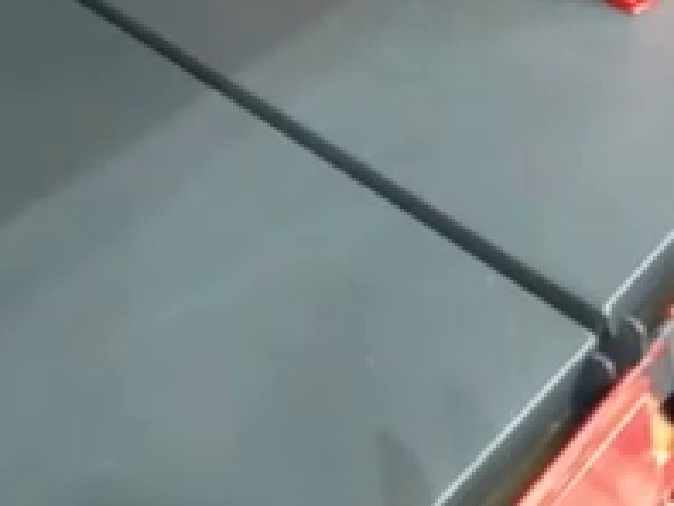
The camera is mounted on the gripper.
distance camera to the spot at (295, 111): 28.1 cm
dist the spot at (282, 80) to the spot at (501, 432): 10.6 cm
range to the spot at (603, 333): 25.5 cm
far object the spot at (282, 80) vs the spot at (285, 295): the spot at (282, 80)
the spot at (603, 333) → the spot at (285, 295) length: 6.9 cm
